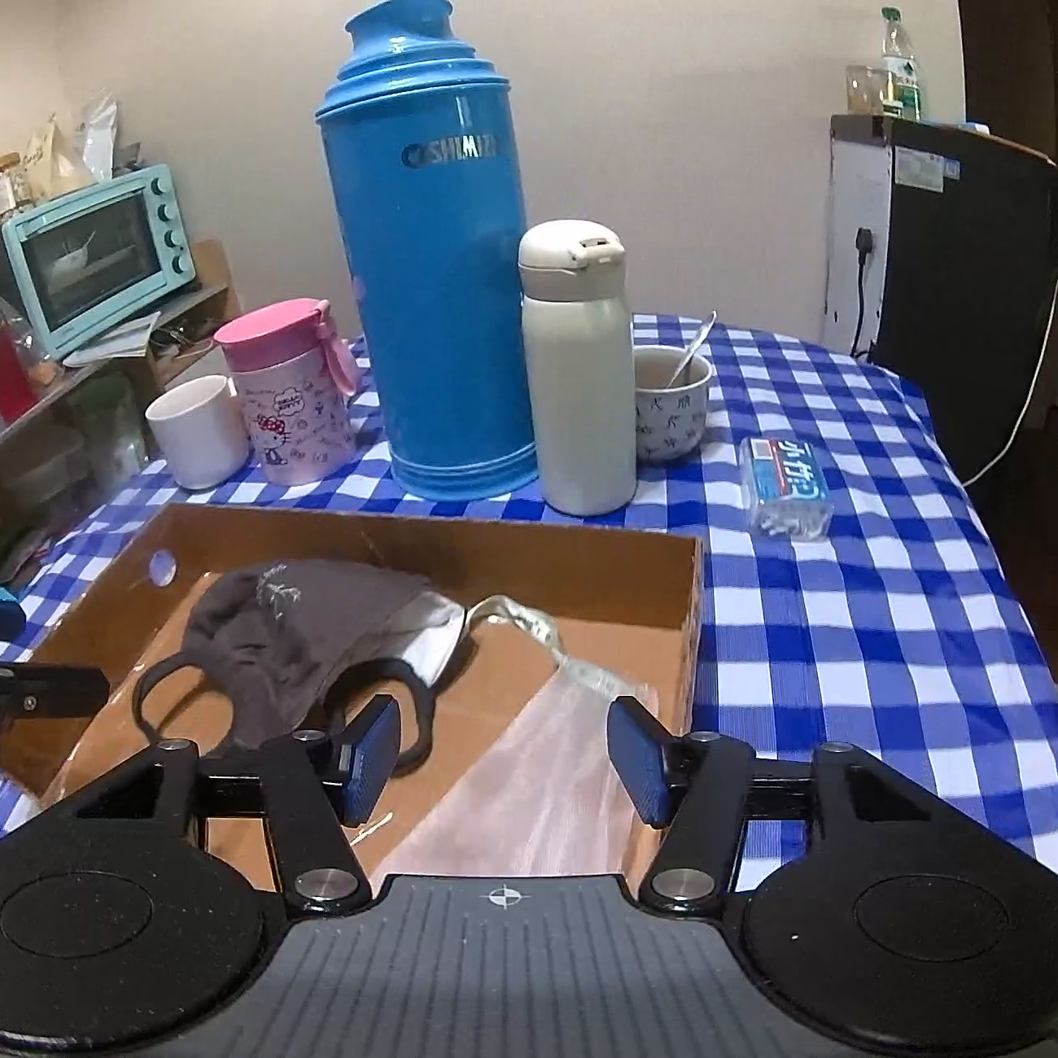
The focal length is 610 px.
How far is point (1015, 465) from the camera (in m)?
0.66
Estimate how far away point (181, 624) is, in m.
0.36
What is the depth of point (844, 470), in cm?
41.1
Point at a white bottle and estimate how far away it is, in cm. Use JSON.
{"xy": [570, 262], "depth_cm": 29.6}
